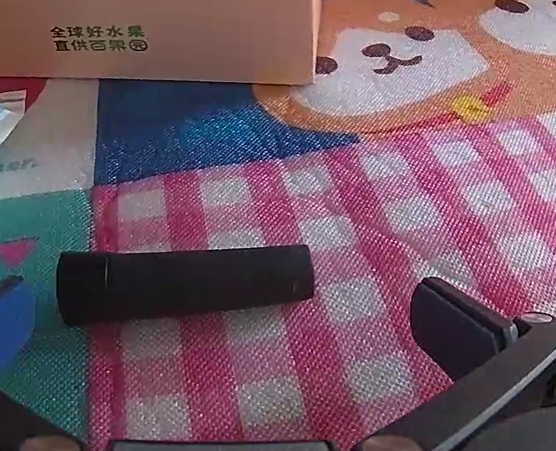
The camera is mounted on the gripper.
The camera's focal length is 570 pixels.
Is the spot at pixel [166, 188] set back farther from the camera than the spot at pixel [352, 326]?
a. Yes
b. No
a.
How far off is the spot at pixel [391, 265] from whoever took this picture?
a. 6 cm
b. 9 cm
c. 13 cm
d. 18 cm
d.
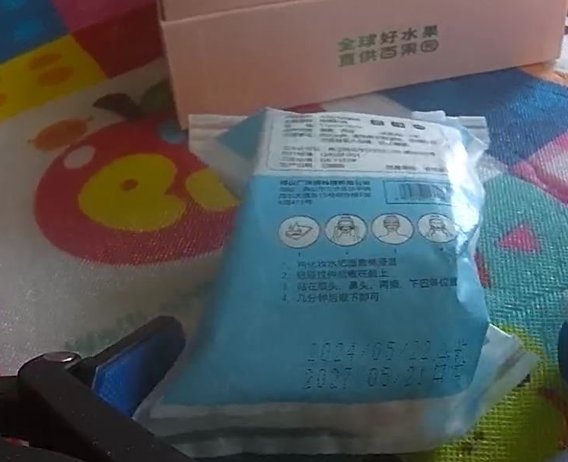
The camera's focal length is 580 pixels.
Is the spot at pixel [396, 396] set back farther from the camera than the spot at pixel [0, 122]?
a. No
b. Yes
a.
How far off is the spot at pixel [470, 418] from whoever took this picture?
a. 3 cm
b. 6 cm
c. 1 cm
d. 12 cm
d.
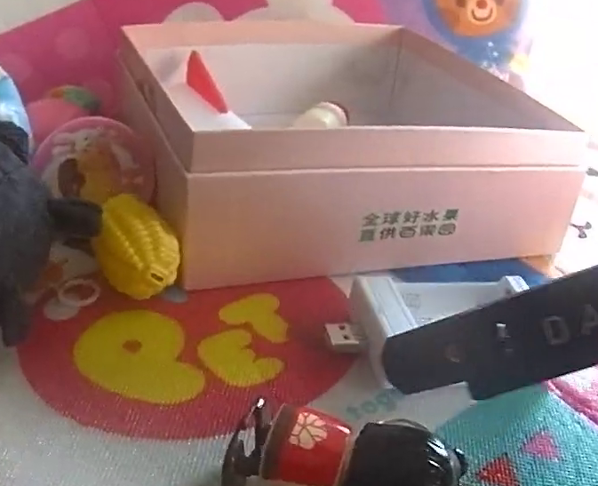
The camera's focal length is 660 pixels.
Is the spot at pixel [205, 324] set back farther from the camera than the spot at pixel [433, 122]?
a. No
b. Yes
a.
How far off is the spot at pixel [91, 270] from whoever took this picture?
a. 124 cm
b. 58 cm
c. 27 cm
c.
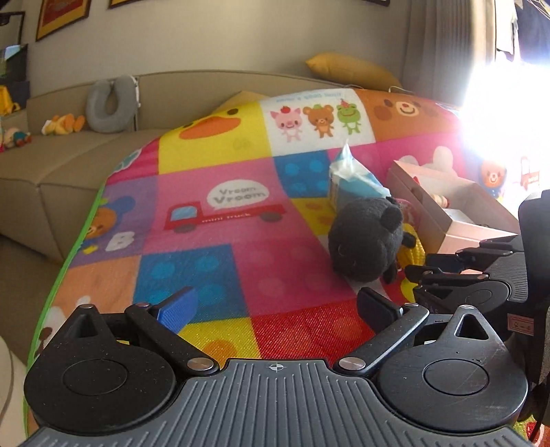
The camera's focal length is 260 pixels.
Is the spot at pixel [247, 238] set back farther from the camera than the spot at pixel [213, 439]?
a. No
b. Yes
b.
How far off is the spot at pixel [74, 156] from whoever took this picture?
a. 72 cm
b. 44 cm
a.
